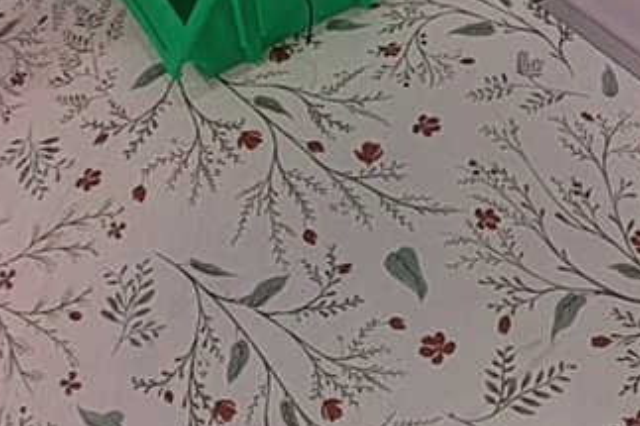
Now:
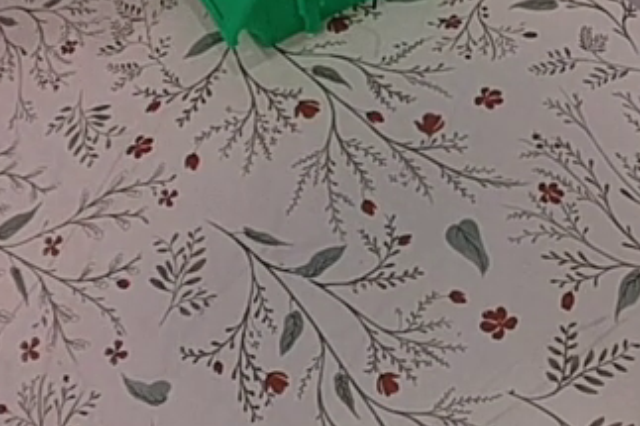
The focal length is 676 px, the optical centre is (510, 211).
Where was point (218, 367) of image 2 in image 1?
[169, 396]
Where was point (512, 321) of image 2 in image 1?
[450, 346]
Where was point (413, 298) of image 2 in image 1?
[354, 325]
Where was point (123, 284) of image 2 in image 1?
[75, 316]
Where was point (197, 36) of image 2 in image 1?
[142, 68]
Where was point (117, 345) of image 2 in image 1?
[71, 377]
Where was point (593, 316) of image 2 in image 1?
[529, 339]
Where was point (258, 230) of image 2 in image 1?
[204, 262]
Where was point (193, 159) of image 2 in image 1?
[140, 191]
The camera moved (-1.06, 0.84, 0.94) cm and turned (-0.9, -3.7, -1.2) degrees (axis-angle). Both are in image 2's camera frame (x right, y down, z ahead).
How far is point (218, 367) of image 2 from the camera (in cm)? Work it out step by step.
Same point in image 1: (169, 396)
Lens distortion: too large to triangulate
Depth by eye: about 29.7 cm
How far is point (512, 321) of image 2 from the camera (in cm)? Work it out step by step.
Same point in image 1: (450, 346)
Lens distortion: small
Corrected for the turn = (450, 346) rotated by (0.9, 3.7, 1.2) degrees = (491, 334)
Disparity in x = 491 - 512 = -21 px
Pixels from centre = 491 - 510 = -19 px
Depth = (focal length * move right - pixels from centre * move ahead) / disparity = (676 * (-1.06) - (-19) * 0.94) / (-21) = (-716.56 - (-17.86)) / (-21) = -698.7 / (-21) = 33.3 cm
